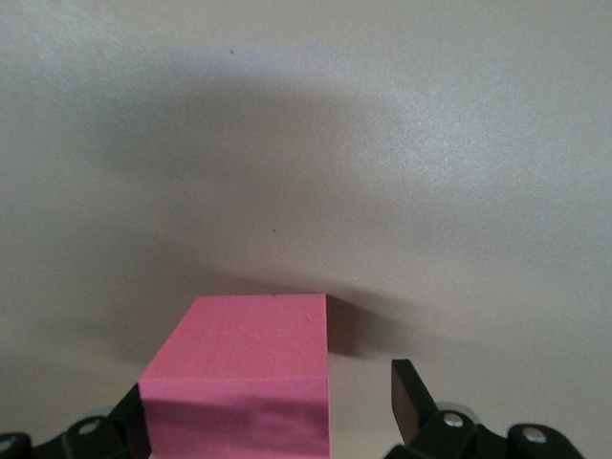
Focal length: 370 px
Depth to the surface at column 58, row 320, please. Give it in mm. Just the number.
178
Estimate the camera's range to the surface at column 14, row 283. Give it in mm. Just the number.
173
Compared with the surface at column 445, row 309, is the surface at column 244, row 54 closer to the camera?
yes
